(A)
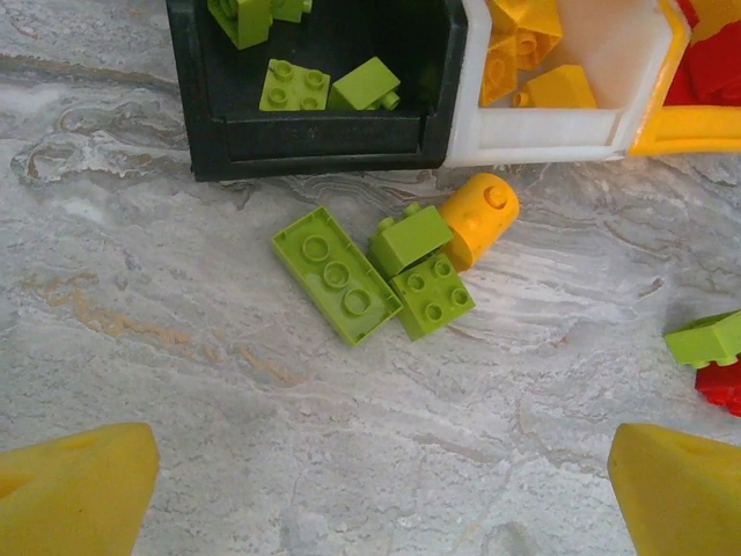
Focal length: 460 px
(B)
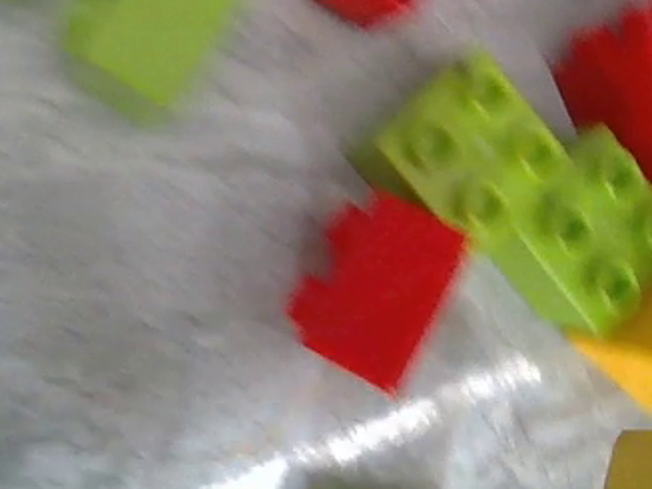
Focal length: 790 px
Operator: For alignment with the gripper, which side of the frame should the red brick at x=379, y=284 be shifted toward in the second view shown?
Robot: Left
